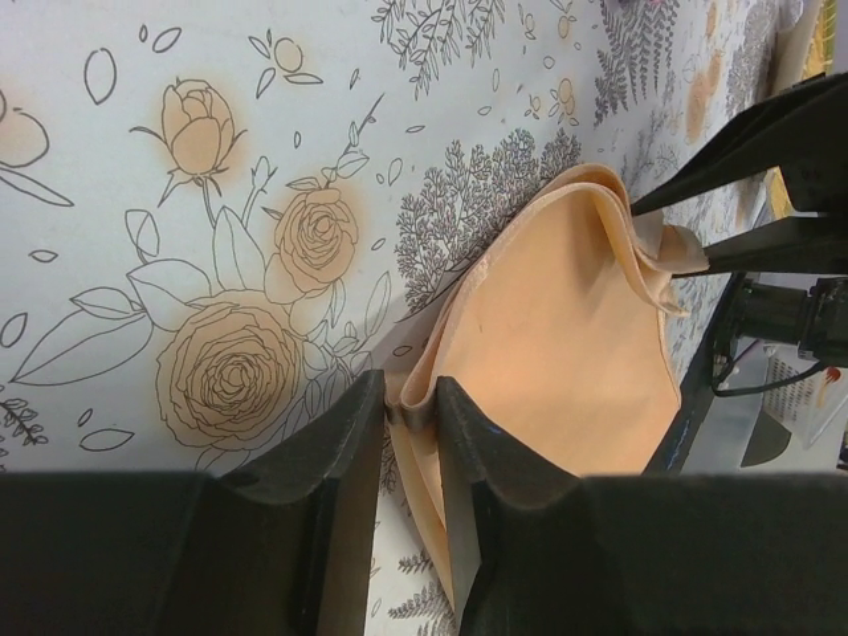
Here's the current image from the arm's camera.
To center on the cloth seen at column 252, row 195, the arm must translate left.
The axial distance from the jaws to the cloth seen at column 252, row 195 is 18 mm.
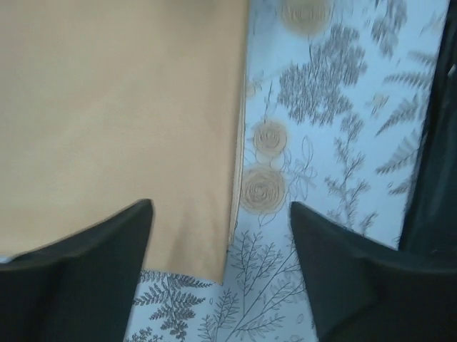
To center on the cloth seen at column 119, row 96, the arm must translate left.
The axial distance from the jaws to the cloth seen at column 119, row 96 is 108 mm.
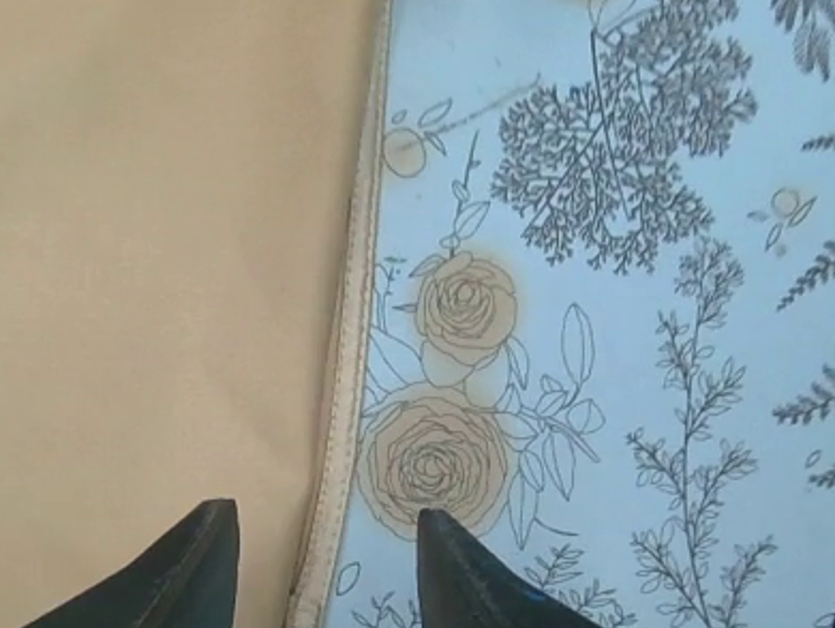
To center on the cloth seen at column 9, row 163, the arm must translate left.
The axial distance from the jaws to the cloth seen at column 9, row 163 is 99 mm.
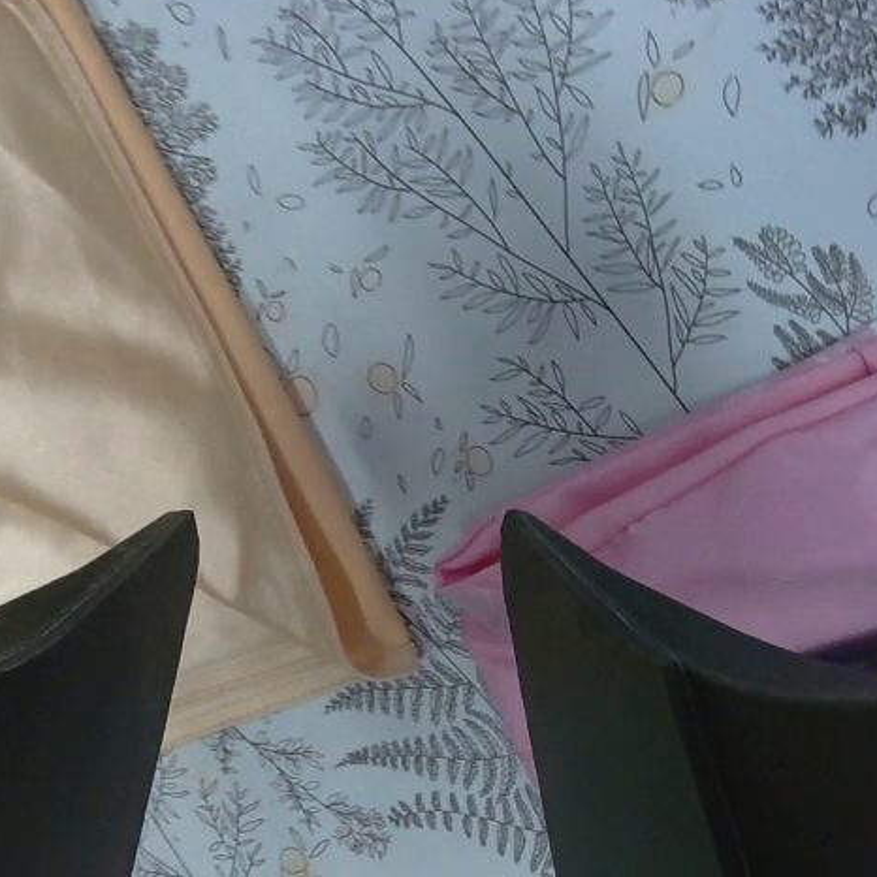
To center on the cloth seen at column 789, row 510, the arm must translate right.
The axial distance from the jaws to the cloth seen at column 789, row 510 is 12 mm.
